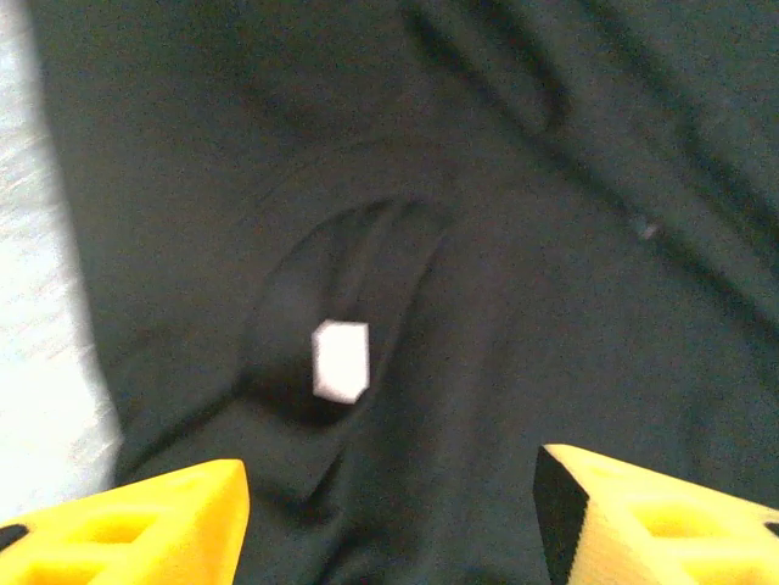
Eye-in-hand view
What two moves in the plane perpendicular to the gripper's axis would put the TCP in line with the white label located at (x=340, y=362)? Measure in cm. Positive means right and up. -2.2, -4.6
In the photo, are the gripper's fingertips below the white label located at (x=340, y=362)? yes
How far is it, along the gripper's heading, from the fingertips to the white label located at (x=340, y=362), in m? 0.105
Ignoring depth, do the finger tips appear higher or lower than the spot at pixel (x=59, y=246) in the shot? lower
